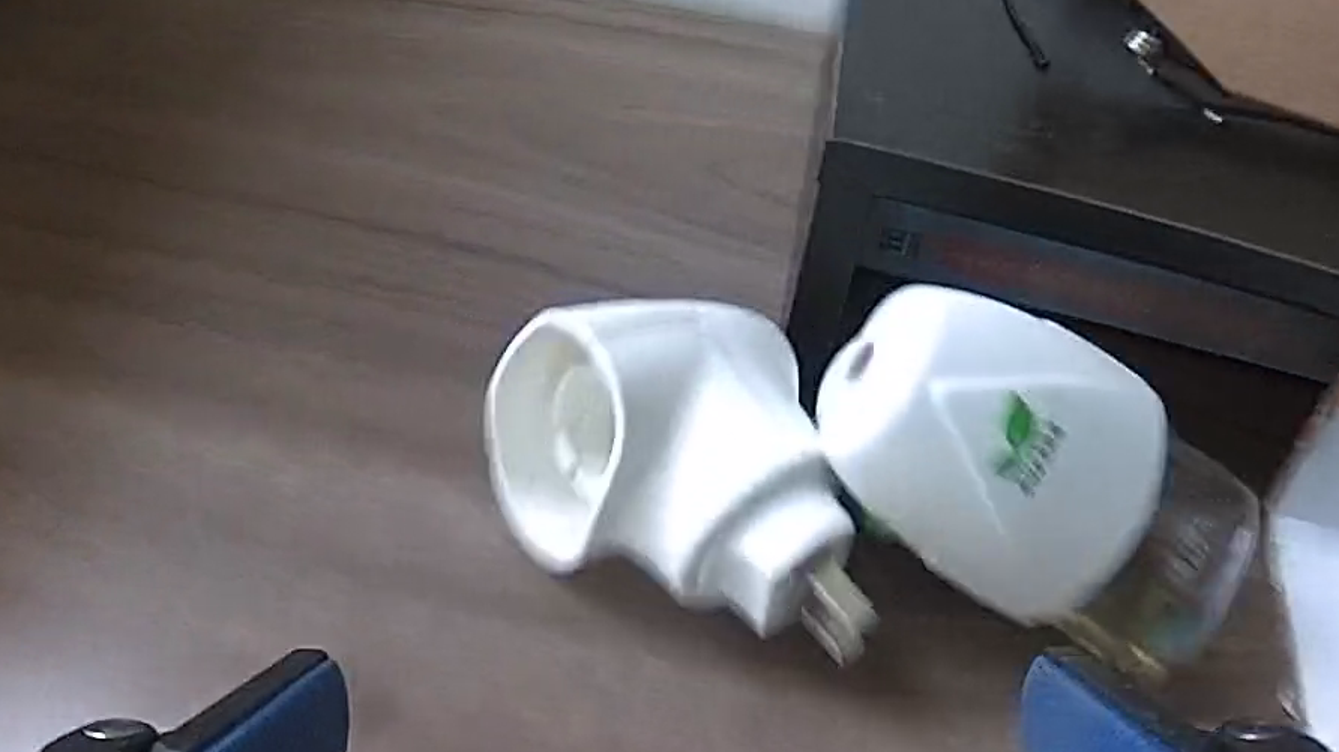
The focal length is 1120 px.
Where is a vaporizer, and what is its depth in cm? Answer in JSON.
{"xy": [994, 476], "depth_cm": 19.4}
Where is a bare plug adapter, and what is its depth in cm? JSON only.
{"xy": [649, 457], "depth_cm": 20.1}
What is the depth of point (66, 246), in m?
0.287
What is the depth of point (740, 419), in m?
0.205
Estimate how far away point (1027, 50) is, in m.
0.267
